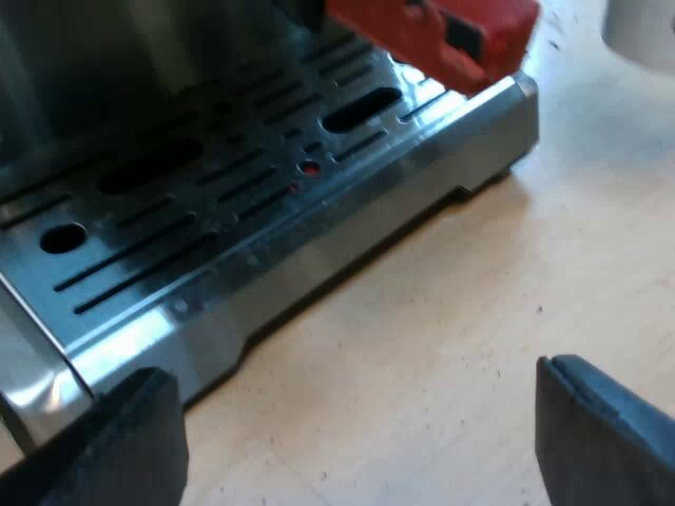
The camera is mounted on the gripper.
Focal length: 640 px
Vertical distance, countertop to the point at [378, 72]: 57 millimeters
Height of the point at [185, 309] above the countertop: 52 millimeters
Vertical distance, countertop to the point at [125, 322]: 54 millimeters
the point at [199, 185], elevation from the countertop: 56 millimeters
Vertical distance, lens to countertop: 255 millimeters
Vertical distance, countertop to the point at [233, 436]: 0 millimeters
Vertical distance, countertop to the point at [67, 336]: 56 millimeters
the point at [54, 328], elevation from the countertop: 56 millimeters
